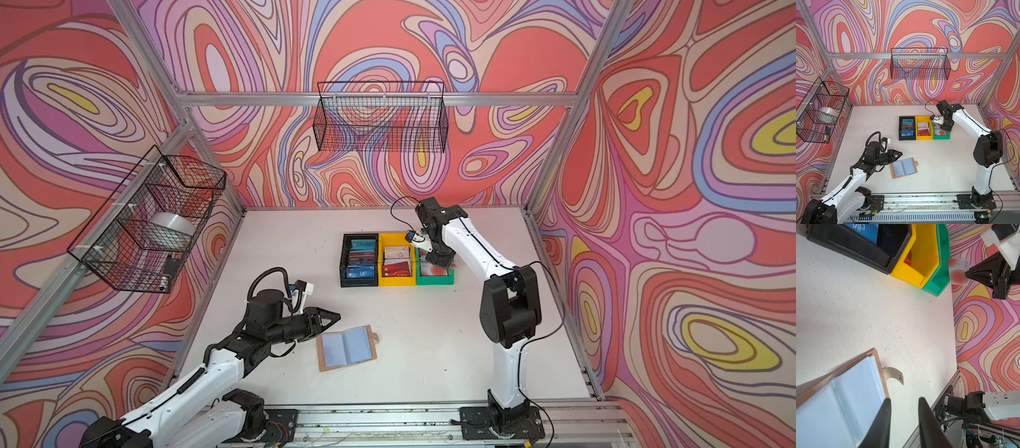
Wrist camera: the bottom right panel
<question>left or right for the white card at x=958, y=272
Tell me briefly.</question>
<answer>Confirmed: right.</answer>
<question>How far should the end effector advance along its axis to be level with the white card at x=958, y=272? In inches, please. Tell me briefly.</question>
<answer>Something like 12.3 inches.</answer>
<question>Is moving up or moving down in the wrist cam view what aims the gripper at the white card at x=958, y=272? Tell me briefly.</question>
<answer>It's up.</answer>
